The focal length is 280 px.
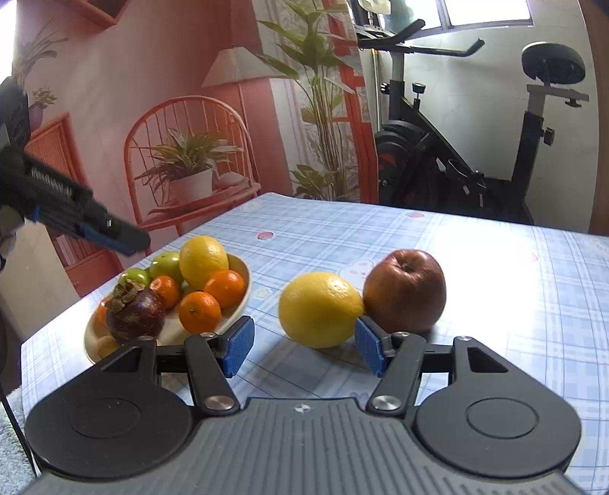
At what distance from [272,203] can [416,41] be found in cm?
117.3

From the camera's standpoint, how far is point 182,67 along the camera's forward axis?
26.67 inches

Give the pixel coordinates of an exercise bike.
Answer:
[457, 160]

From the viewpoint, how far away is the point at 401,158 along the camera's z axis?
1.077 metres

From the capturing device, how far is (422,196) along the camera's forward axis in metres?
1.073

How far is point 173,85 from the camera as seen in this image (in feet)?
2.255

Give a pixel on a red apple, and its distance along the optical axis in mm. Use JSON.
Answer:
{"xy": [405, 291], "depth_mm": 174}

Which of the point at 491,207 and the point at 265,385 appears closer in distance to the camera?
the point at 265,385

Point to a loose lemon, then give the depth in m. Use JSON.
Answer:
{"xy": [320, 308], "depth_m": 0.184}

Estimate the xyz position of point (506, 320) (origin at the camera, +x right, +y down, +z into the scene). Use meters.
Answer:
(0.166, 0.057, 0.182)

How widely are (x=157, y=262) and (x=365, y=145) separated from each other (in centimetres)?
95.4

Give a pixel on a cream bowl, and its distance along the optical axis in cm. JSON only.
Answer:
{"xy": [246, 274], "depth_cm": 27.7}

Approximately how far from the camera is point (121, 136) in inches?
26.32

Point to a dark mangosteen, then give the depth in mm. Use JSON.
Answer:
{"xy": [135, 314], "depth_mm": 209}

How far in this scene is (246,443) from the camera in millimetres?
44

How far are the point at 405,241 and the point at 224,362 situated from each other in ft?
0.941

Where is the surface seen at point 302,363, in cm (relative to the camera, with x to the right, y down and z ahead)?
(0.1, 8.4, 20.0)

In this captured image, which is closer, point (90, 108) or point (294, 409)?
point (294, 409)

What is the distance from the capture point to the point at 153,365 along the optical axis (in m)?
0.069

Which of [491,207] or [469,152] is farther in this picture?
[469,152]

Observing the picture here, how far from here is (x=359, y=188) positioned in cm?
111.0

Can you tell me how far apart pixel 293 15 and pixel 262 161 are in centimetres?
56.5
